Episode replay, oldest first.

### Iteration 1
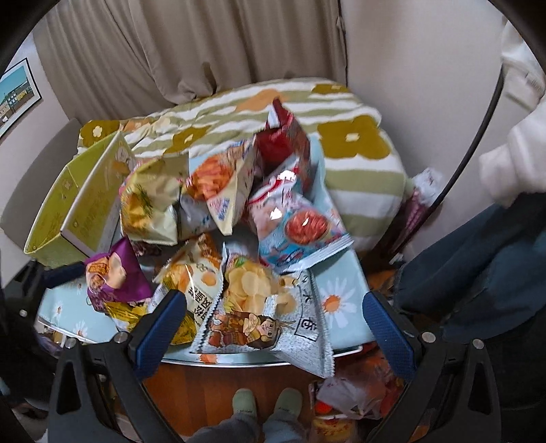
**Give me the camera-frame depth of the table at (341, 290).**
Approximately 19.6 cm.

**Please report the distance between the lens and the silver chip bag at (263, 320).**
Roughly 14.5 cm from the viewpoint.

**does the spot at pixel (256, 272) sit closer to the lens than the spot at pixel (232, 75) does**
Yes

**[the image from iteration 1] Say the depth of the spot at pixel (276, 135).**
21.4 cm from the camera.

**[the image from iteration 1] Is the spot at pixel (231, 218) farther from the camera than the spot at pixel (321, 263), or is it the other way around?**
The spot at pixel (321, 263) is the farther one.


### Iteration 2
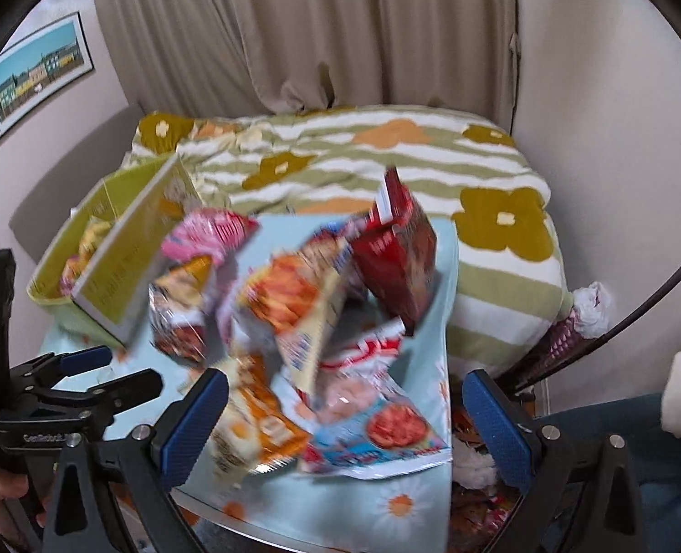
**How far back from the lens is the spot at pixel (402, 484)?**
Maybe 16.1 cm.

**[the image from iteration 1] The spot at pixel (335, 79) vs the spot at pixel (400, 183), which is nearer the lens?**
The spot at pixel (400, 183) is nearer.


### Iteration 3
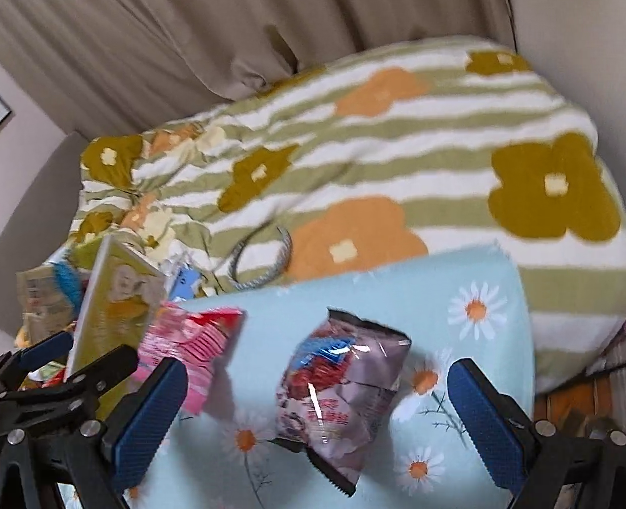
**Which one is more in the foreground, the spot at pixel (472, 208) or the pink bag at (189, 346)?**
the pink bag at (189, 346)

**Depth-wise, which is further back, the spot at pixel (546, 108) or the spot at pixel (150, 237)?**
That's the spot at pixel (150, 237).

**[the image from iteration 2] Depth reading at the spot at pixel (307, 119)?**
It's roughly 101.7 cm from the lens.

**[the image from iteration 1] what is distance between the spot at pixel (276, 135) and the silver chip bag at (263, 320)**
Roughly 18.7 cm.

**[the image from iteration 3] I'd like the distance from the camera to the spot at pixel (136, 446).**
6.4 cm from the camera.

